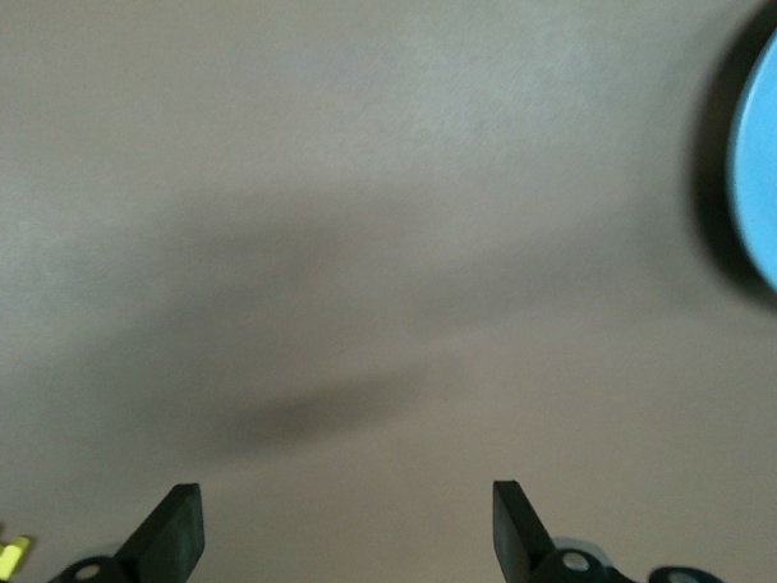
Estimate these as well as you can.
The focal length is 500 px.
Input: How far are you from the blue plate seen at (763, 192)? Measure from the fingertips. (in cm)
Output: About 26.4 cm
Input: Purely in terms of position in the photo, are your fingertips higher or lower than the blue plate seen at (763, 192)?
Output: Lower
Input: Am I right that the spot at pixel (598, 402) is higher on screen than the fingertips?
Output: Yes
